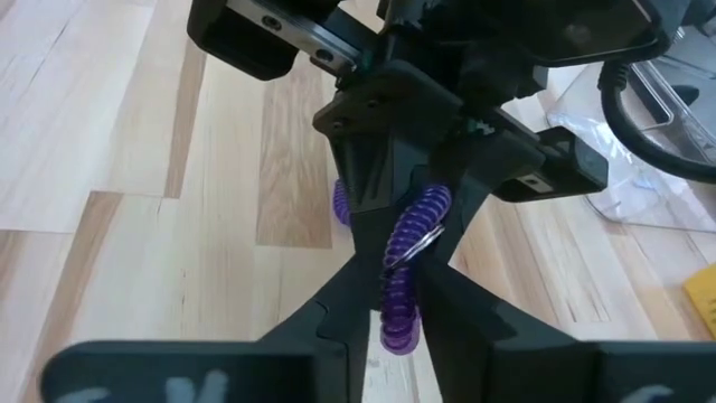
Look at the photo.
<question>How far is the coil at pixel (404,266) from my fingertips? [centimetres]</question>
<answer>about 0.3 cm</answer>
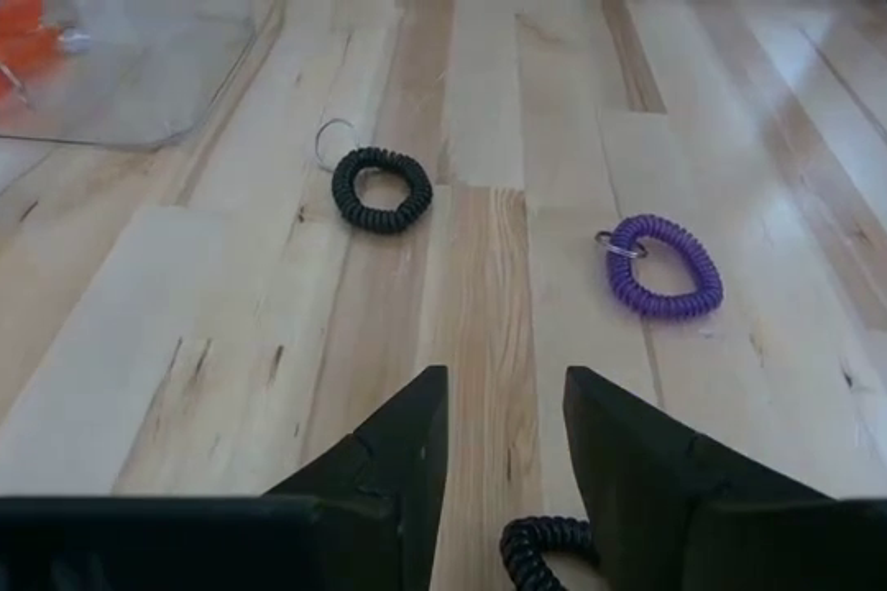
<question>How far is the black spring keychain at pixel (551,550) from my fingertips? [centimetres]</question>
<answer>about 6.9 cm</answer>
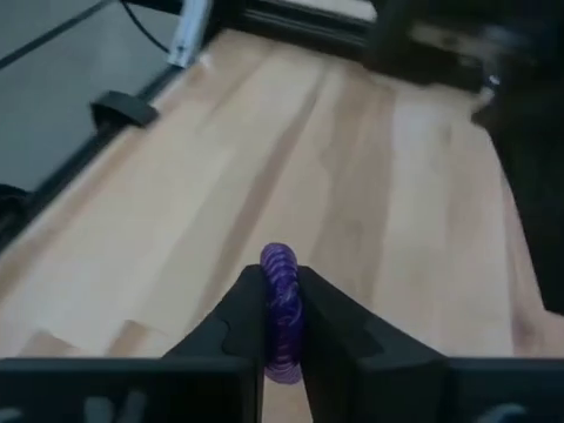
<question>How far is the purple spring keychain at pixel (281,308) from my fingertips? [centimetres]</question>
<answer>about 2.0 cm</answer>
